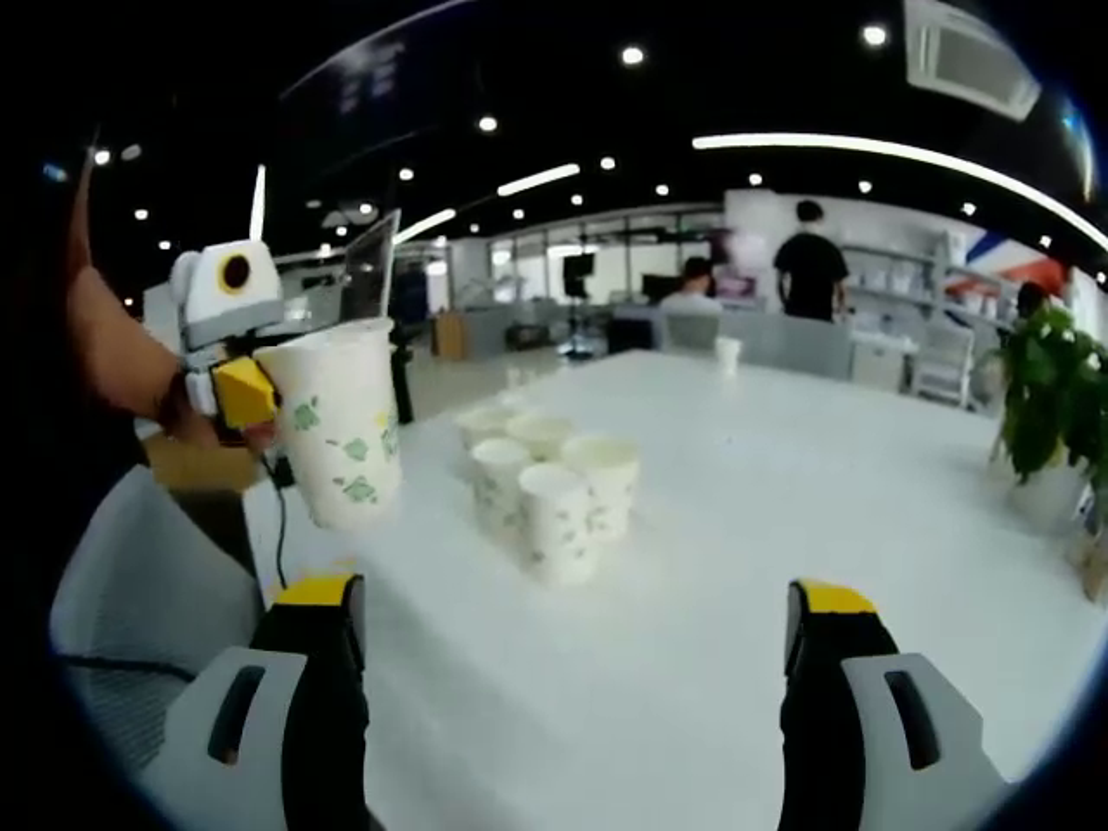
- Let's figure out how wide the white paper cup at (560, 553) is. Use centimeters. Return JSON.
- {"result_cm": 4.9}
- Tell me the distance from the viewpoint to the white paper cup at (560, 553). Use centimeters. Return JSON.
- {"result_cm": 27.0}
